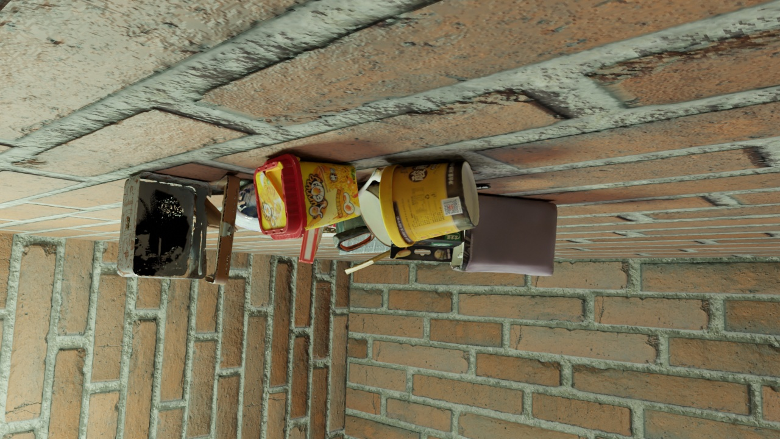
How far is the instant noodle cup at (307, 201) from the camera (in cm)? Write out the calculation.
Opposite edges: (256, 196), (358, 196)
Physical size ≈ 14.6 cm
Size in the image = 358 - 256 = 102 px
Focal length ≈ 560 px
Distance = focal length · physical size / size in the image = 560 · 14.6 / 102 = 80.2 cm
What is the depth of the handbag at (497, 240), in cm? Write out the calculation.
Opposite edges: (452, 251), (554, 251)
Physical size ≈ 19.5 cm
Size in the image = 554 - 452 = 102 px
Distance = focal length · physical size / size in the image = 560 · 19.5 / 102 = 107.1 cm
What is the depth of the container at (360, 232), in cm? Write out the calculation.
Opposite edges: (334, 246), (387, 246)
Physical size ≈ 10.4 cm
Size in the image = 387 - 334 = 53 px
Distance = focal length · physical size / size in the image = 560 · 10.4 / 53 = 109.9 cm
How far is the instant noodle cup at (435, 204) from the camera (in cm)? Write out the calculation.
Opposite edges: (380, 204), (478, 204)
Physical size ≈ 13.8 cm
Size in the image = 478 - 380 = 98 px
Distance = focal length · physical size / size in the image = 560 · 13.8 / 98 = 78.9 cm
